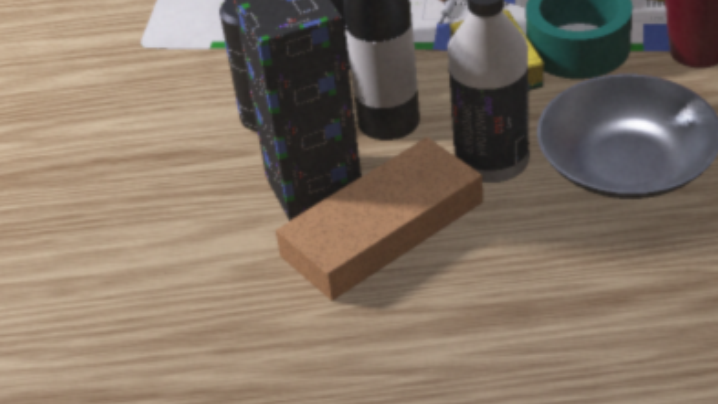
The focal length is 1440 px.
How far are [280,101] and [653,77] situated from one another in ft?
1.187

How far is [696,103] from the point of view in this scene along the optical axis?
1.300 meters

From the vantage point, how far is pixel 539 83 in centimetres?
138.2

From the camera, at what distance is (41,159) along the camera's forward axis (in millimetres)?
1379

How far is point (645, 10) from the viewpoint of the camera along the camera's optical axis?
1.461 meters

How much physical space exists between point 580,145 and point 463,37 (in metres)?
0.174

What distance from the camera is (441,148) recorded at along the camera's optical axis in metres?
1.286

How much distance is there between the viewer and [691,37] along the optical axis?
1358 mm

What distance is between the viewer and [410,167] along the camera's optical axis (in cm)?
127.2

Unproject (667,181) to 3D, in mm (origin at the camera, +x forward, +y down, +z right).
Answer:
(1269, -18, 271)

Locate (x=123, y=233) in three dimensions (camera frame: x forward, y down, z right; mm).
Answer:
(1294, 28, -212)

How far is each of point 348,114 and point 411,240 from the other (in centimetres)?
12.1

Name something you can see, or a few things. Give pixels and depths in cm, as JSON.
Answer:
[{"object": "bottle", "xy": [490, 88], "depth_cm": 122.3}, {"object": "cup", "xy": [702, 15], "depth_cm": 133.3}]

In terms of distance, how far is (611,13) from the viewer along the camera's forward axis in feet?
4.662
